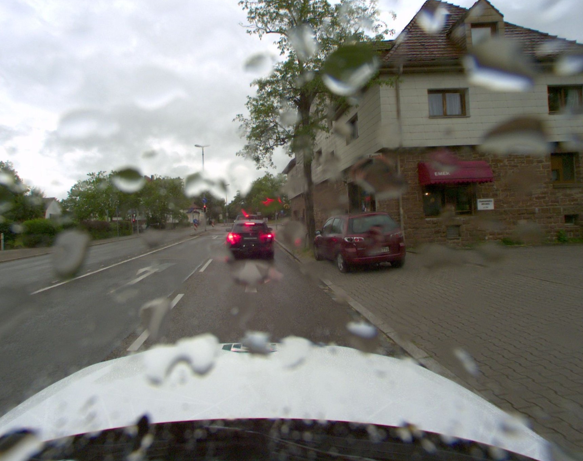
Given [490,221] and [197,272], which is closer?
[197,272]

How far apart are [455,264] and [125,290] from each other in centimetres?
790

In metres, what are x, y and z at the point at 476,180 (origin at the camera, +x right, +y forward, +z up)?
(6.48, 12.88, 1.80)

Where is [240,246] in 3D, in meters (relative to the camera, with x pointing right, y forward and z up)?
(-1.97, 12.14, -0.58)

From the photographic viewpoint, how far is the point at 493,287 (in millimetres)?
6444

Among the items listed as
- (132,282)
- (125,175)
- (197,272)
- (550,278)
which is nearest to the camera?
(550,278)

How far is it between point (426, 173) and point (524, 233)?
14.8 ft

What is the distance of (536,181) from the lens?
1410cm

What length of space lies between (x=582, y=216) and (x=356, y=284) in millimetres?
11349

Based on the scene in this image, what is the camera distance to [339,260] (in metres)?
8.67

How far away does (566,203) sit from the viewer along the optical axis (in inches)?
562

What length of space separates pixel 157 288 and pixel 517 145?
14.2m

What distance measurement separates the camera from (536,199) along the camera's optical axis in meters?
14.1

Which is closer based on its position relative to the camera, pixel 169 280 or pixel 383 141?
pixel 169 280

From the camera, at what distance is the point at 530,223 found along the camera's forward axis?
14.0 meters

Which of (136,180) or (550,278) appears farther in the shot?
(136,180)

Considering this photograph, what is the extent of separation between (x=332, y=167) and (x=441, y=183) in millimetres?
7098

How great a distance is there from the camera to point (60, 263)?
11916mm

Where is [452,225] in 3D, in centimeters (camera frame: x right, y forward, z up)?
(593, 1350, 22)

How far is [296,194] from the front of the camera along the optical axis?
30.0 meters

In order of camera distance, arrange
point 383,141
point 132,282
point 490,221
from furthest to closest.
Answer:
1. point 490,221
2. point 383,141
3. point 132,282

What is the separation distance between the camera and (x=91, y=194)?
5279cm

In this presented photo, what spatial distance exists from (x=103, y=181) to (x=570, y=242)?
63.1m
